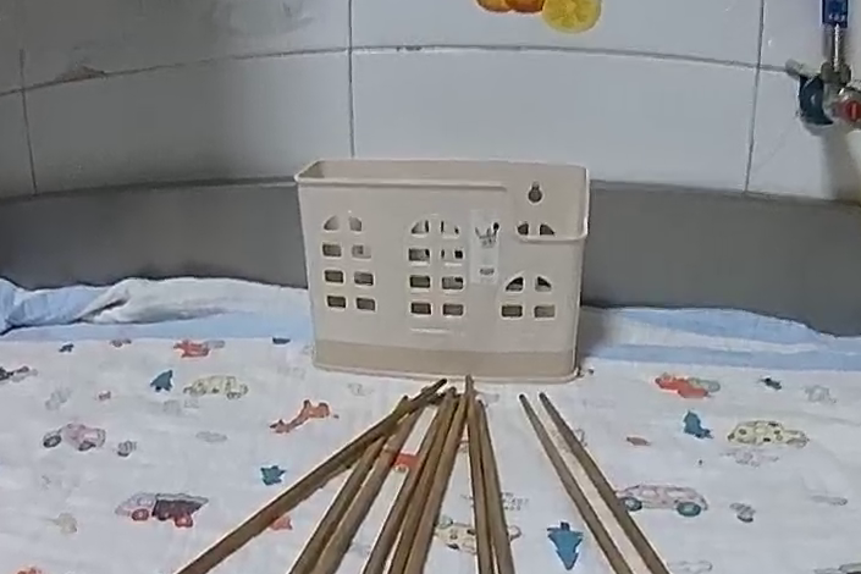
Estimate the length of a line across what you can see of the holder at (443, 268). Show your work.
Actual span ≈ 19.0 cm
Edges: (305, 268), (581, 276)
Span in pixels = √((581 − 305)² + (276 − 268)²) = 276 px
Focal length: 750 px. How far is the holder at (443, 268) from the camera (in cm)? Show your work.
Distance from the camera = focal length × actual span ÷ span in pixels = 750 × 19.0 ÷ 276 = 51.6 cm
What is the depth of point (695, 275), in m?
0.611
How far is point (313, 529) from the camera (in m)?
0.388
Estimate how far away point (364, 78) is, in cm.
56.9
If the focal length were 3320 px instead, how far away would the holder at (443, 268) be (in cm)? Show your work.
Distance from the camera = focal length × actual span ÷ span in pixels = 3320 × 19.0 ÷ 276 = 228.6 cm
